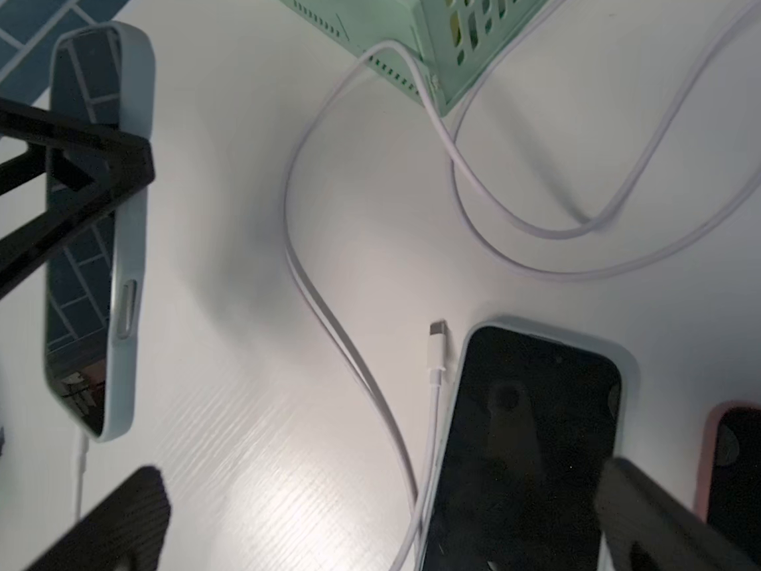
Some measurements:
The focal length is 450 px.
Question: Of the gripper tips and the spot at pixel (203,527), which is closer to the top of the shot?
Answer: The gripper tips.

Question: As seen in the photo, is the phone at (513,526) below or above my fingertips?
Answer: Below.

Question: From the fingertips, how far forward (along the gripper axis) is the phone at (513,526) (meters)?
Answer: 0.061 meters.

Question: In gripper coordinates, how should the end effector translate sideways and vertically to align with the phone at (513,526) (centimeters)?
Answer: Right 6.3 centimeters and down 11.5 centimeters.

